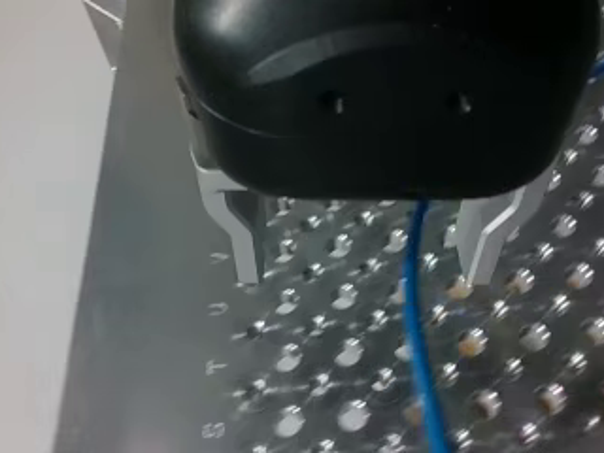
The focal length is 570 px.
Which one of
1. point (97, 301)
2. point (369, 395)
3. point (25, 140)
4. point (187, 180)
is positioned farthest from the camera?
point (25, 140)

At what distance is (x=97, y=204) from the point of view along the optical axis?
225mm

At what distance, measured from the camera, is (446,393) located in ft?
0.576

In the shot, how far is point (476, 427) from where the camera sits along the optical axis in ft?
0.556

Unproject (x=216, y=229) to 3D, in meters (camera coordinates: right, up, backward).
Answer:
(-0.032, -0.001, -0.214)

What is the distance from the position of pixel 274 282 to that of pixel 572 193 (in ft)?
0.377

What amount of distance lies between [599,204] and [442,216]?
57mm

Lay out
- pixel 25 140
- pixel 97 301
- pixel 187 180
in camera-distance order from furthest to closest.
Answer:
pixel 25 140, pixel 187 180, pixel 97 301

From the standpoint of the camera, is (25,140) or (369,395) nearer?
(369,395)

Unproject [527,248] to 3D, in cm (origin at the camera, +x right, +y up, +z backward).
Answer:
(8.0, -0.8, -20.0)

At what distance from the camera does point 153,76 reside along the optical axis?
0.851 ft

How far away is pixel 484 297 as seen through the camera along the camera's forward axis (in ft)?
0.628

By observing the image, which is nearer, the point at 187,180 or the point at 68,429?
the point at 68,429

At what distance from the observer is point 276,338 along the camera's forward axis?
19.0cm

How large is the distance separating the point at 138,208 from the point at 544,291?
0.493 ft

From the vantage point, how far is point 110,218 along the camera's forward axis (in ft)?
0.725

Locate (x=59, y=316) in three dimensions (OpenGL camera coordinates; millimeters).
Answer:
(-95, -35, -228)

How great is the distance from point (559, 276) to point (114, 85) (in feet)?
0.655

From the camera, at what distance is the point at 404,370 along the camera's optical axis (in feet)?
0.592

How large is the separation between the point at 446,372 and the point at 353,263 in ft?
0.160

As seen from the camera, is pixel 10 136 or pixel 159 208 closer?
pixel 159 208

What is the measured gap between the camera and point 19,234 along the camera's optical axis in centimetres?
25.2

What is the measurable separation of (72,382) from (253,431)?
6.2 centimetres
